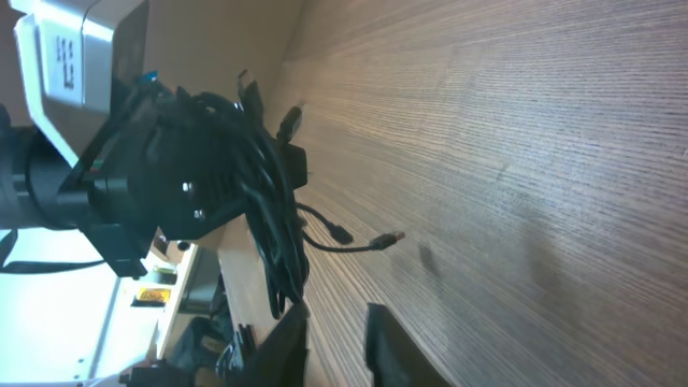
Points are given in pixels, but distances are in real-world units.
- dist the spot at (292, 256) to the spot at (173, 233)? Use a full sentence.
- The distance separating the spot at (292, 256) and the spot at (173, 233) is roughly 2.6 inches.
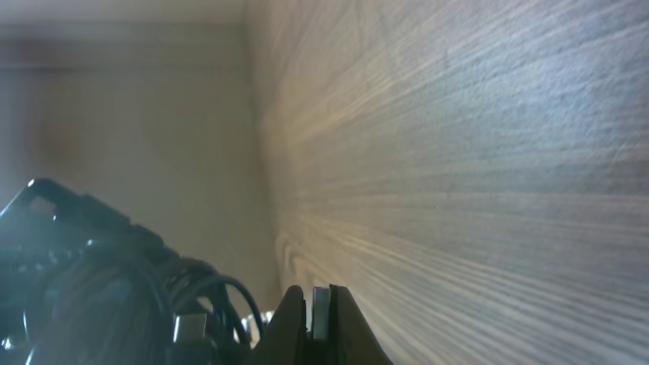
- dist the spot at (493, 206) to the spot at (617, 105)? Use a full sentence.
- The distance separating the spot at (493, 206) and the spot at (617, 105) is roughly 3.1 inches.
